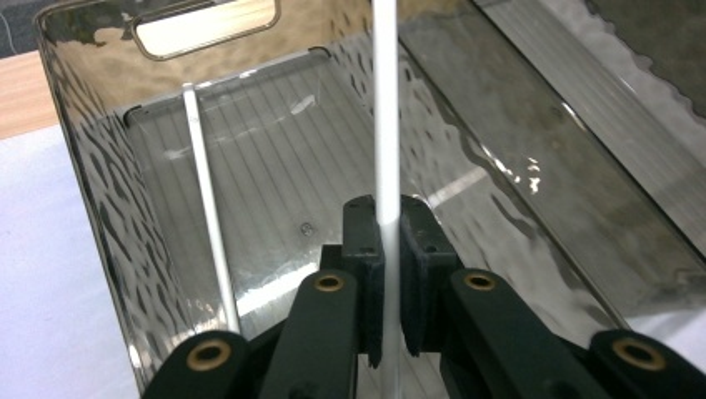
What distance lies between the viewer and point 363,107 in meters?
0.250

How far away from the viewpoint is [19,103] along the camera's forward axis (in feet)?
0.827

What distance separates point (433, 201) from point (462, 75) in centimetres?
8.3

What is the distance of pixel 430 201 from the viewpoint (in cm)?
22.0

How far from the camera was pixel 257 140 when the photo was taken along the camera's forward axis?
233mm

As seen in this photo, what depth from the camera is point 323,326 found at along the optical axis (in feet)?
0.196

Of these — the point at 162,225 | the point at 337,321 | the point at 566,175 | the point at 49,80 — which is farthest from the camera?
the point at 162,225

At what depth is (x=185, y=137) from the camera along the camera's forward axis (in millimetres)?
230

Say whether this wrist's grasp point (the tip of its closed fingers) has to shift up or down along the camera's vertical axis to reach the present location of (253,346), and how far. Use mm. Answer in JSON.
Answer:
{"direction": "down", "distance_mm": 19}

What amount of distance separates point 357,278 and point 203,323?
138 mm

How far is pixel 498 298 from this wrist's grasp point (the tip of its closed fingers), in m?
0.051

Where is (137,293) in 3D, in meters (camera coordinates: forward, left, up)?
(0.133, 0.080, -0.035)

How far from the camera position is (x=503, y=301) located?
6.5cm

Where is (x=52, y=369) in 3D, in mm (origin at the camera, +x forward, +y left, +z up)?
(172, 144, -82)

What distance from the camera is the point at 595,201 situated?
0.175m

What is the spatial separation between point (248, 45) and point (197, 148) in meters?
0.080

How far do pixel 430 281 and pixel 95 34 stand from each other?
215 mm

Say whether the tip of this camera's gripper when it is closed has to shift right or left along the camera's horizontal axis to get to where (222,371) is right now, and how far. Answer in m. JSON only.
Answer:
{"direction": "left", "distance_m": 0.030}

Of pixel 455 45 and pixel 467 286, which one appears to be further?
pixel 455 45

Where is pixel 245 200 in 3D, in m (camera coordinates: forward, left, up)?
(0.215, 0.063, -0.001)

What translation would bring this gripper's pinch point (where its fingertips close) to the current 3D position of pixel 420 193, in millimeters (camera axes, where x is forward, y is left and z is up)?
(113, -33, 10)

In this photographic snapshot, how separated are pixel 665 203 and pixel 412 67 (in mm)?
204

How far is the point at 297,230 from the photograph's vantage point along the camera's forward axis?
0.689 ft

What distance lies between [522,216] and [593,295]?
41 mm

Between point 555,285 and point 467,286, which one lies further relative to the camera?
point 555,285

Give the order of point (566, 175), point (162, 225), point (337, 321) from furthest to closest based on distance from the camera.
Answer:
point (162, 225)
point (566, 175)
point (337, 321)

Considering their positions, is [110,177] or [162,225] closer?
[110,177]
